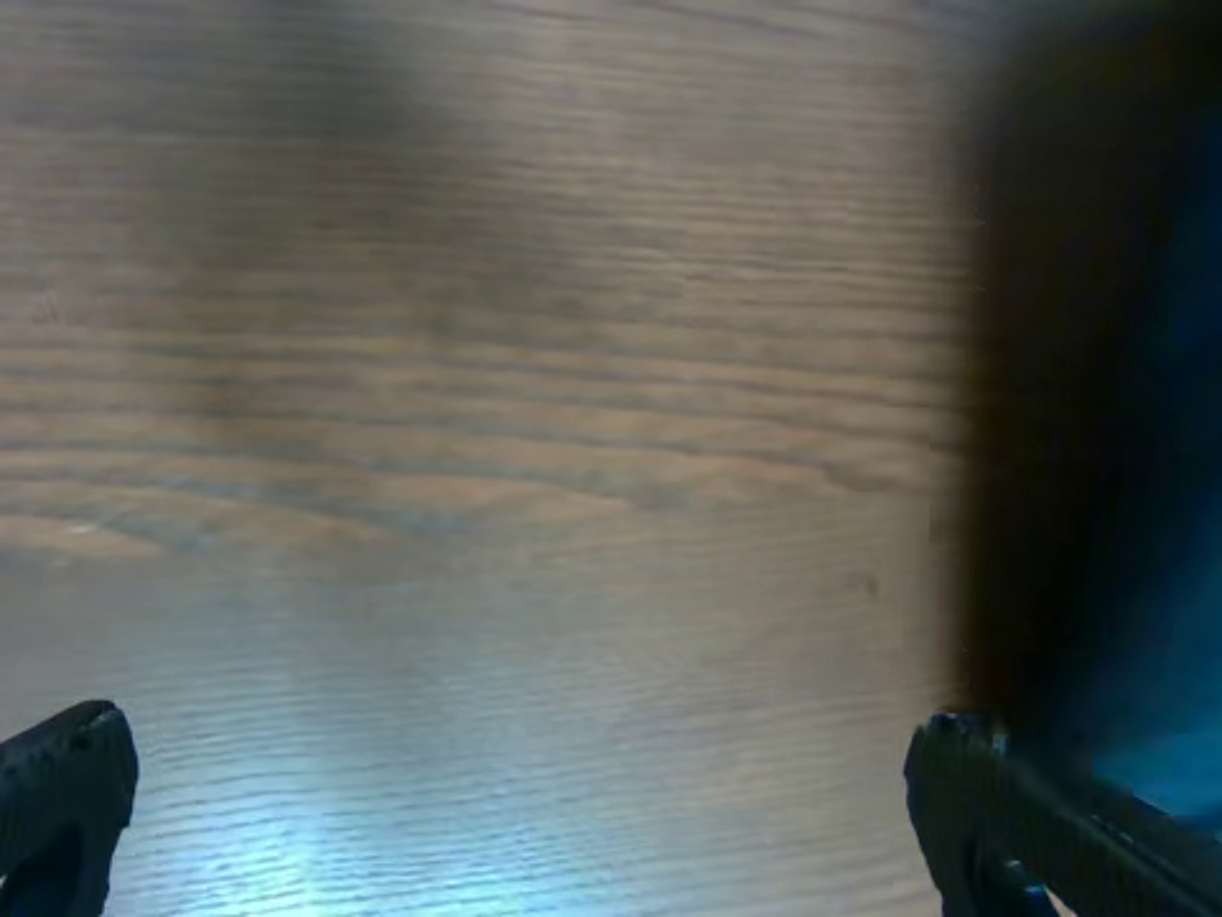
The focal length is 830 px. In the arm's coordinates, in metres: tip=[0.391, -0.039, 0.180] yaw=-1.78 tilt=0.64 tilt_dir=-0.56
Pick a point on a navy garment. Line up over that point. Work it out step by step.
Navy garment: pixel (1197, 711)
Where the gripper would land: (387, 636)
Error right in the image ≈ 0.272 m
Error up in the image ≈ -0.025 m
Image right, in the arm's axes = (cos(yaw), sin(yaw)) = (cos(-1.78), sin(-1.78)) = (-0.208, -0.978)
Image up, in the arm's axes = (-sin(yaw), cos(yaw)) = (0.978, -0.208)
Move = error right · image right + error up · image up = 0.272 · (-0.208, -0.978) + (-0.025) · (0.978, -0.208) = (-0.081, -0.261) m
New position = tip + move = (0.391, -0.039) + (-0.081, -0.261) = (0.310, -0.300) m
Distance to move = √((-0.081)² + (-0.261)²) = 0.273 m
Lined up before the move (within 0.02 m)? 0.273 ≥ 0.02, so no
